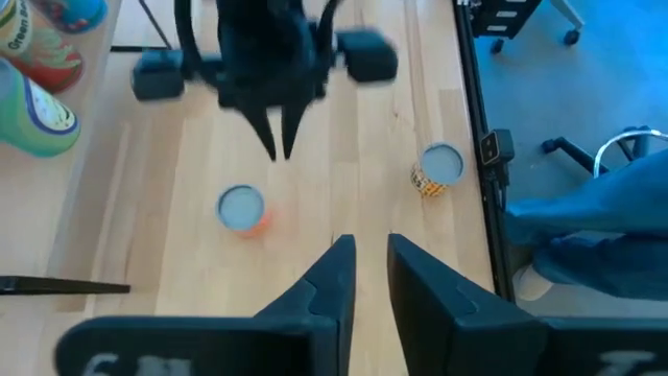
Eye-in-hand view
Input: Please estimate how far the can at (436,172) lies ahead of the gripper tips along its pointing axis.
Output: I'd say 368 mm.
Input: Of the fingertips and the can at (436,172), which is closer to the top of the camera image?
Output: The can at (436,172) is nearer the top of the camera image than the fingertips.
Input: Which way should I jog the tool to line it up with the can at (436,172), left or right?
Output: It's right for the can at (436,172).
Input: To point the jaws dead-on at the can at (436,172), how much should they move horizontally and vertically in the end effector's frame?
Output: The gripper should go 132 mm right and 85 mm down.
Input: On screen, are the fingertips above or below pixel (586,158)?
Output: The fingertips appear below pixel (586,158) in the photo.
